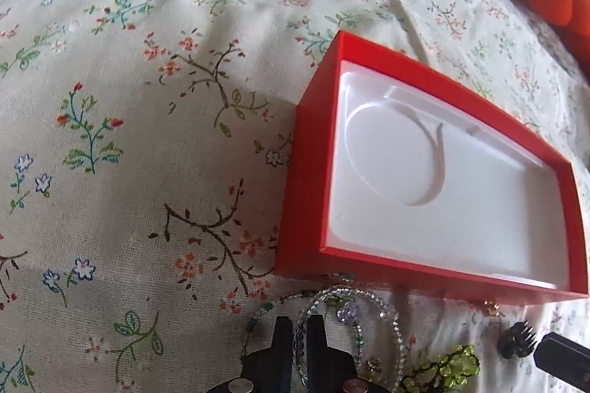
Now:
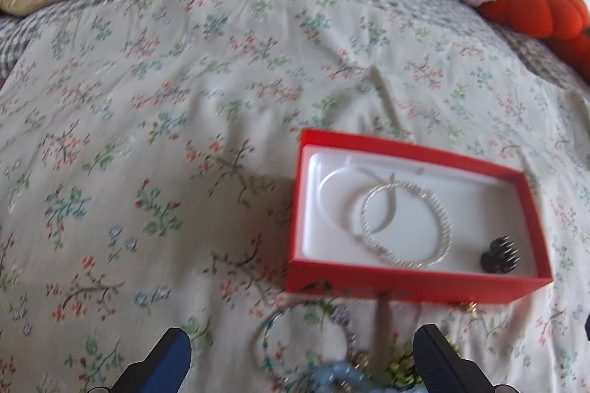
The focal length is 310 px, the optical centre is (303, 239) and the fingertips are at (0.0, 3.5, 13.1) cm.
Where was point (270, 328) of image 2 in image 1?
[249, 331]
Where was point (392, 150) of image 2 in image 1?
[443, 93]
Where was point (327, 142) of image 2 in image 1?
[363, 58]
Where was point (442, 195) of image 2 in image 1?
[490, 168]
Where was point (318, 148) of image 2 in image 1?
[353, 66]
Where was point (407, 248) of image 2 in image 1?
[453, 234]
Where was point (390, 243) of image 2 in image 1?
[433, 224]
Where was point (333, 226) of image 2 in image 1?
[363, 187]
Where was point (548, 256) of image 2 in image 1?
[586, 265]
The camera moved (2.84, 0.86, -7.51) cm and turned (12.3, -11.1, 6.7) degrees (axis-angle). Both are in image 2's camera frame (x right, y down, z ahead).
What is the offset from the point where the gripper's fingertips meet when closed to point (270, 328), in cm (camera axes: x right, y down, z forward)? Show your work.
Same point in image 1: (249, 331)
Lens distortion: small
Without the rotation = (249, 331) rotated by (-12.3, 11.1, -6.7) degrees = (324, 411)
Parallax in y = 411 − 328 = 83 px
Pixels from centre = 411 − 239 = 172 px
Depth = (focal length × move down − pixels from centre × move ahead) ÷ parallax = (310 × 0.86 − 172 × (-7.51)) ÷ 83 = (266.6 − (-1291.72)) ÷ 83 = 1558.32 ÷ 83 = 18.8 cm
Right of the camera = (x − centre x) × depth ÷ focal length = (270 − 303) × 18.8 ÷ 310 = -2.0 cm
Down from the camera = (y − centre y) × depth ÷ focal length = (328 − 239) × 18.8 ÷ 310 = 5.4 cm
Offset = (right, down, depth) − fingertips = (-2.0, 5.4, 18.8) − (0.0, 3.5, 13.1) = (-2.0, 1.9, 5.7) cm
Would the fingertips close on that exact spot? no
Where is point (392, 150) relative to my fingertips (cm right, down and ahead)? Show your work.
Same point in image 1: (443, 93)
Lens distortion: too large to triangulate
Depth ≈ 20.1 cm
Right of the camera ≈ 6.1 cm
Down from the camera ≈ -6.2 cm
Offset = (right, down, depth) − fingertips = (6.1, -6.2, 20.1) − (0.0, 3.5, 13.1) = (6.1, -9.7, 7.0) cm
Would the fingertips close on that exact spot? no
